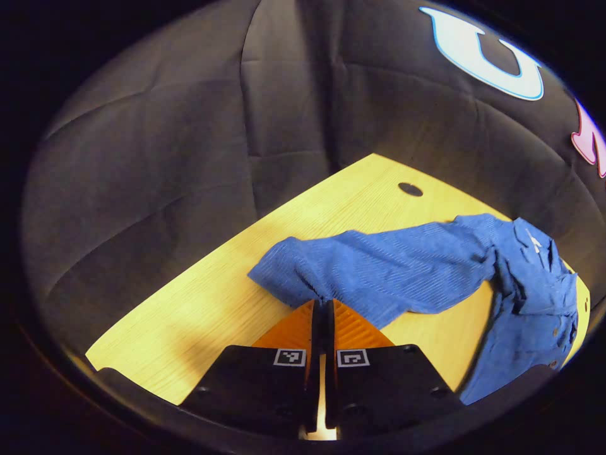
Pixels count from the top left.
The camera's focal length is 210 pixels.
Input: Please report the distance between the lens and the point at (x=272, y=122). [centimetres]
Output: It's 48.4 centimetres away.
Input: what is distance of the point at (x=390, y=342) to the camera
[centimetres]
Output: It's about 7.9 centimetres away.
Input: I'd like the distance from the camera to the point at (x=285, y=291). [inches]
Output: Close to 6.8 inches.
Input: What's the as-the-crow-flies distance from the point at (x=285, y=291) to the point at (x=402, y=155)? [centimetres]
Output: About 45.8 centimetres, straight-line.
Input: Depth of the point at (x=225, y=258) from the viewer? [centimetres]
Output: Maybe 21.7 centimetres.
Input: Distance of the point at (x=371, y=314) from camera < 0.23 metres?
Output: Yes.
